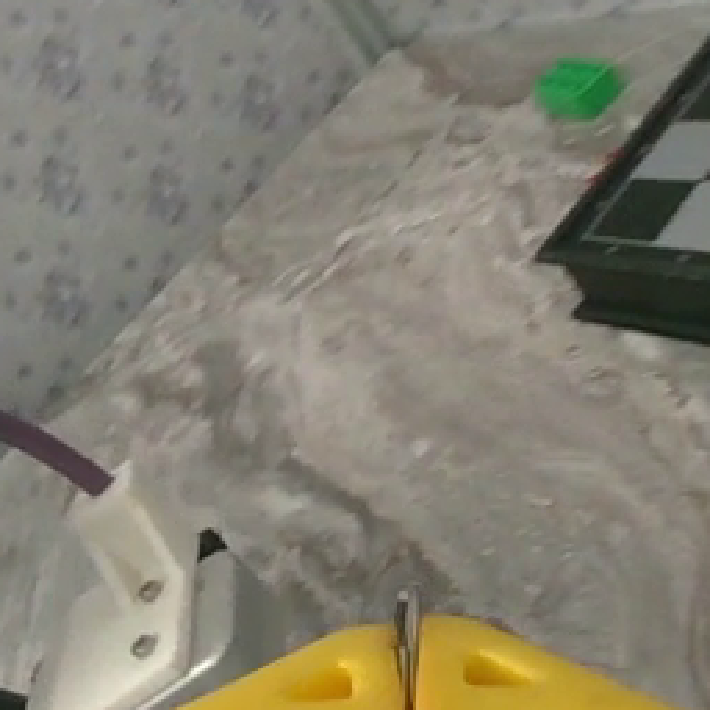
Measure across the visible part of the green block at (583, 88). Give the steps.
Actual span ≈ 5.3 cm
Endpoints: (536, 88), (622, 88)
Span in the image = 622 - 536 = 86 px
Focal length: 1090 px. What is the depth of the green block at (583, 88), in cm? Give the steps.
Distance = focal length · actual span / span in the image = 1090 · 5.3 / 86 = 67.2 cm
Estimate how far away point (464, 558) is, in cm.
44.7
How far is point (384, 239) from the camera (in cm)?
68.4
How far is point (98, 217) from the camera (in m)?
0.840
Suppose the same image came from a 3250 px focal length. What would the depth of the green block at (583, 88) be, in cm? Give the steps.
Distance = focal length · actual span / span in the image = 3250 · 5.3 / 86 = 200.3 cm
